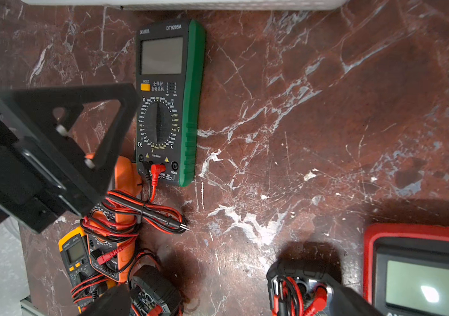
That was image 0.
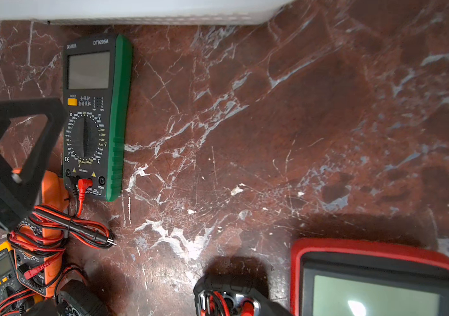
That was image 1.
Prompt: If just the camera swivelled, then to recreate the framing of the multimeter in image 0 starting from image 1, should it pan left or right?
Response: left

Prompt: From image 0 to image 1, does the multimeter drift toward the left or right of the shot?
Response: left

